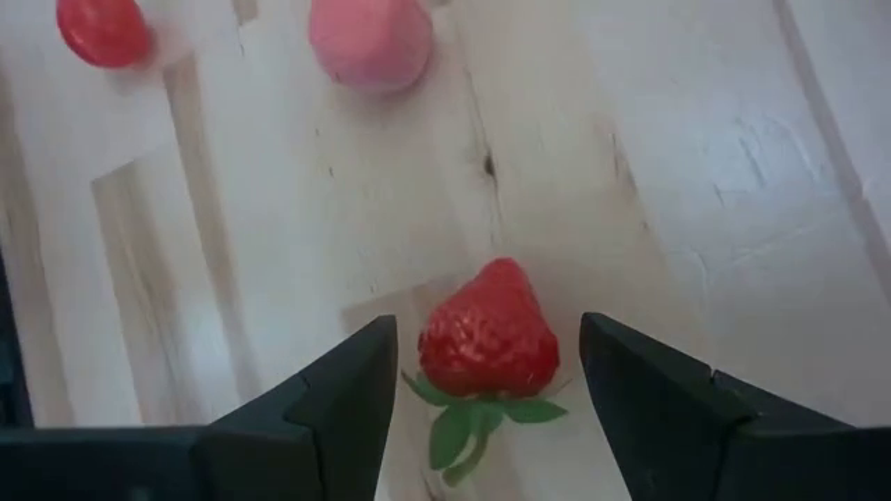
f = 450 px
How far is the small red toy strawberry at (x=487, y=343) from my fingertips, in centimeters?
1.5
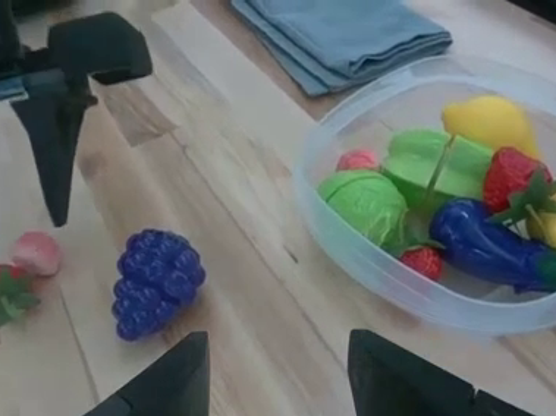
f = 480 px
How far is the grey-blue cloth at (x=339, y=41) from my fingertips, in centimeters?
36.6
